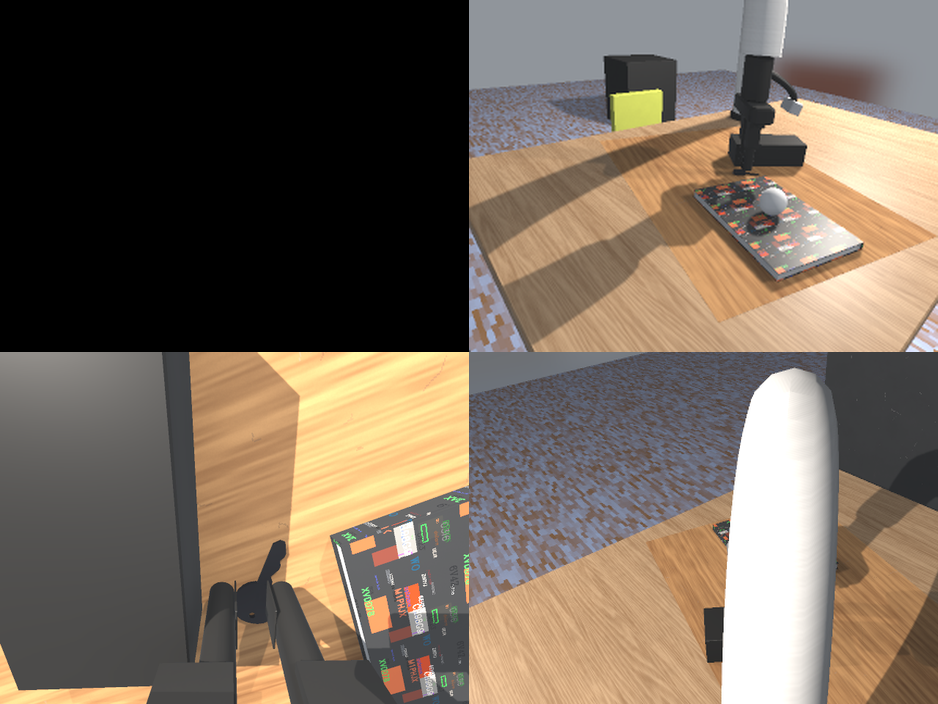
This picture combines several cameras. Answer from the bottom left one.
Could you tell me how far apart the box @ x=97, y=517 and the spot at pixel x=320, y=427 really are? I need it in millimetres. Approx. 103 mm
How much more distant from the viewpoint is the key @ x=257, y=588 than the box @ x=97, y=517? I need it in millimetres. Approx. 65 mm
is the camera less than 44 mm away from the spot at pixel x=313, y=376 No
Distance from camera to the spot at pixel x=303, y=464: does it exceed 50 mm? Yes
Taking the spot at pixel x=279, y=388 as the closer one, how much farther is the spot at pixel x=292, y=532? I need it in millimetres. Approx. 23 mm
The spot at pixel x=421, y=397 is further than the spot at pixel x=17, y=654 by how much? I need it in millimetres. Approx. 22 mm
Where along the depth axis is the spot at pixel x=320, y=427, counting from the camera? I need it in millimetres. Approx. 115 mm
